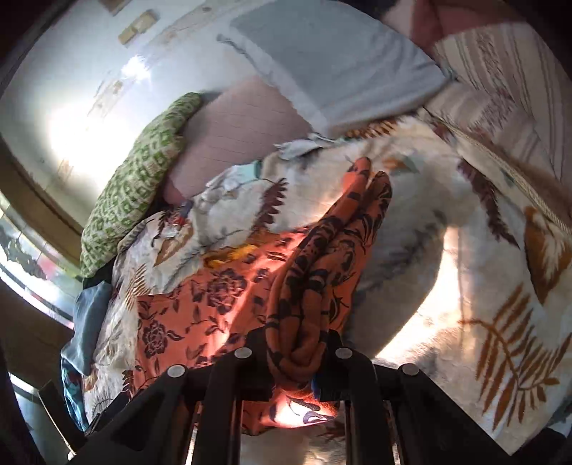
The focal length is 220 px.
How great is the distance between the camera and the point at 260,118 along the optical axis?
0.469 m

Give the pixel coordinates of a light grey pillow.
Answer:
[340, 64]

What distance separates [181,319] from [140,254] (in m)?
0.400

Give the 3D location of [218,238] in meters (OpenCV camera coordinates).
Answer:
(-0.144, -0.027, 0.426)

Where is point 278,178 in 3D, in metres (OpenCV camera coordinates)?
(-0.026, -0.155, 0.448)

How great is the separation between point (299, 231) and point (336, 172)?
15.1 centimetres

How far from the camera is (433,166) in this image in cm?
28.5

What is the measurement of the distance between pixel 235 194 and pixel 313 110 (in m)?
0.259

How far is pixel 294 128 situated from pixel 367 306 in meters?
0.428

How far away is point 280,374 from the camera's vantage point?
0.071 meters

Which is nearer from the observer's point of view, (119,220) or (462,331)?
(462,331)

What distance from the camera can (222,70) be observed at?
56.1 cm

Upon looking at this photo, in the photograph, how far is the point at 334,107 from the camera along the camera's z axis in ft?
1.099

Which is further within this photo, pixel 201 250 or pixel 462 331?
pixel 201 250

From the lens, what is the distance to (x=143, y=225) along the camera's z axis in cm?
59.7

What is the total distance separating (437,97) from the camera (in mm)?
306

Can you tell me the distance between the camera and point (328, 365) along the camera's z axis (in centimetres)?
7.7

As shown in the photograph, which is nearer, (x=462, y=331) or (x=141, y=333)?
(x=462, y=331)
